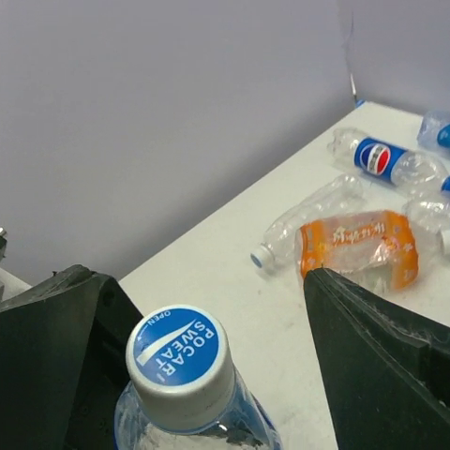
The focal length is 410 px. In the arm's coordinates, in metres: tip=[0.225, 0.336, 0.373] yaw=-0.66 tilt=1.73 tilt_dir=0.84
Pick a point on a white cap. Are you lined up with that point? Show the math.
White cap: pixel (179, 363)
Where the gripper would land if lowered straight down: below the picture
Gap right in the picture ≈ 0.000 m
Gap up in the picture ≈ -0.043 m, after correcting for the viewing angle (in raw pixels, the point is above the landing spot)
Picture right, in the arm's axes = (cos(yaw), sin(yaw)) = (cos(-0.66), sin(-0.66)) = (0.790, -0.613)
Picture up, in the arm's axes = (-sin(yaw), cos(yaw)) = (0.613, 0.790)
Move = gap right * picture right + gap up * picture up = 0.000 * (0.790, -0.613) + (-0.043) * (0.613, 0.790) = (-0.026, -0.034) m
Goal = tip + move = (0.225, 0.336) + (-0.026, -0.034) = (0.199, 0.302) m
Length of the move = sqrt((-0.026)^2 + (-0.034)^2) = 0.043 m
Lined up (within 0.02 m)? 0.043 >= 0.02, so no
